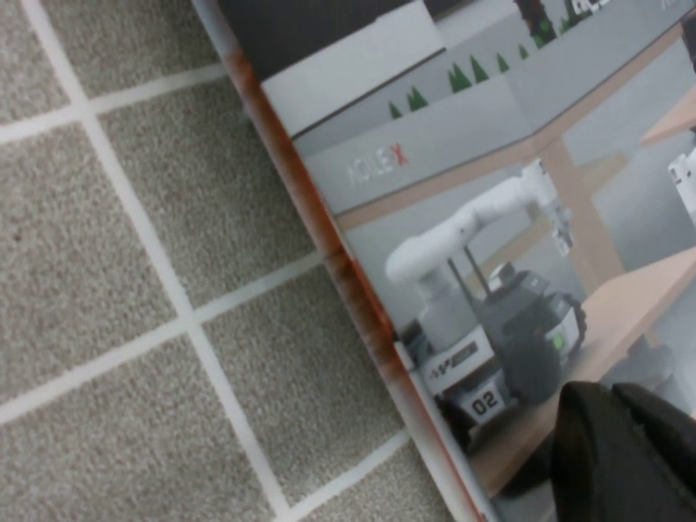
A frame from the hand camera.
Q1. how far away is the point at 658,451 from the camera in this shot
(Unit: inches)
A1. ~3.5 inches

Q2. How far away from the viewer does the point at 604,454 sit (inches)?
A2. ~3.4 inches

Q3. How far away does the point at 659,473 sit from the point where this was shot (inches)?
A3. ~3.2 inches

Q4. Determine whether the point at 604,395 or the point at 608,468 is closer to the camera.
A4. the point at 608,468

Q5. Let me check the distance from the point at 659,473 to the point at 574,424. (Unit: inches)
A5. ~0.8 inches

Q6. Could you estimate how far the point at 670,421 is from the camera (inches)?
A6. ~3.8 inches

